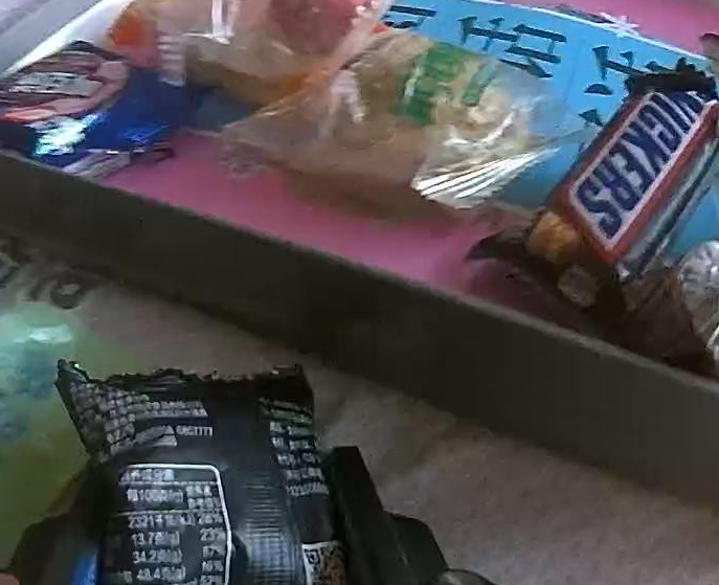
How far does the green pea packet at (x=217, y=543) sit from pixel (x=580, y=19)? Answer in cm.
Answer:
They're about 22.2 centimeters apart.
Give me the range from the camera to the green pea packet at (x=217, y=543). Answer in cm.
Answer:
Around 8.6 centimeters.
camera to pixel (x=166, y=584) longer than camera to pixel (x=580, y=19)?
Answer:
No
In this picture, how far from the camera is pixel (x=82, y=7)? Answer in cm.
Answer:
It's 21.1 centimeters away.
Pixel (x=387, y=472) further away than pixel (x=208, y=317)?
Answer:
No
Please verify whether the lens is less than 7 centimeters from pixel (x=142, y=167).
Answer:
No
